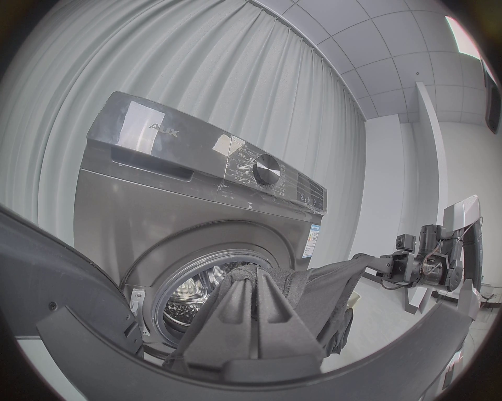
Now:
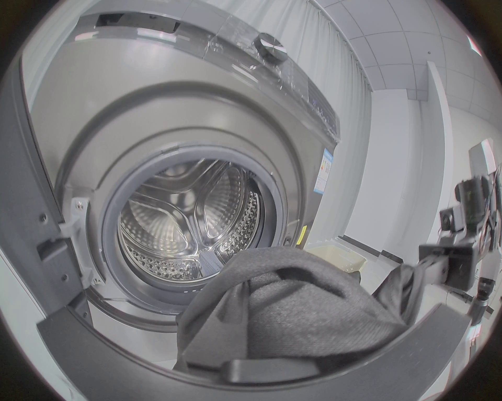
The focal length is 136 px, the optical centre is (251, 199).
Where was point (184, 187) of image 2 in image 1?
hidden
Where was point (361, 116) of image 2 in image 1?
[357, 150]
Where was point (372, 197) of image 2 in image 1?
[372, 227]
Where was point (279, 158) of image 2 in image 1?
[272, 246]
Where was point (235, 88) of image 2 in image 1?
[239, 215]
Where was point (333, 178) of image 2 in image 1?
[331, 215]
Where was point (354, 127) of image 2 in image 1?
[349, 163]
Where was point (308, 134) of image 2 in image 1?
[296, 222]
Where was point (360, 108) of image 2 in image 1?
[355, 143]
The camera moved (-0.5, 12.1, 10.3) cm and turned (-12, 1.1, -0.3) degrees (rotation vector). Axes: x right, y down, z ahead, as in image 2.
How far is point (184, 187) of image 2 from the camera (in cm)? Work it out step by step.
In image 1: hidden, so can't triangulate
Depth: about 41.1 cm
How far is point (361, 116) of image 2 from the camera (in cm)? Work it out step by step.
In image 1: (357, 150)
Lens distortion: too large to triangulate
Depth: about 141.4 cm
